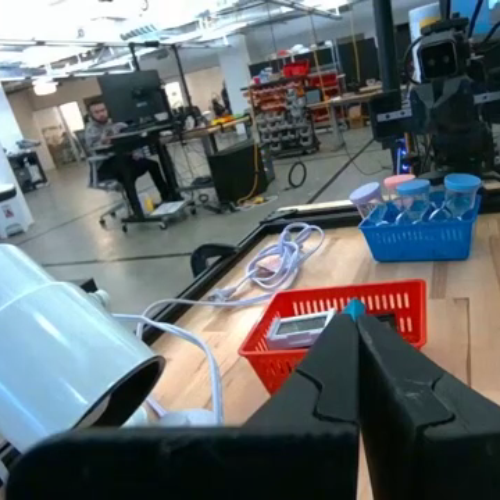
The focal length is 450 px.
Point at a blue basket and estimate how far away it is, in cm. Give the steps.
Position in the image: (429, 240)
Edges: (371, 249), (474, 227)
Apparent span = sqrt((474 - 371)^2 + (249 - 227)^2) = 105 px
Physical span ≈ 13.8 cm
Distance = focal length * physical span / apparent span = 450 * 13.8 / 105 = 59.1 cm
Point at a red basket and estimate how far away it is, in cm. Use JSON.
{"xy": [395, 297], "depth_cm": 43.4}
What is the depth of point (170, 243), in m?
3.818
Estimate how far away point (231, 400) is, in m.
0.409
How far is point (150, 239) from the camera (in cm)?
406.2
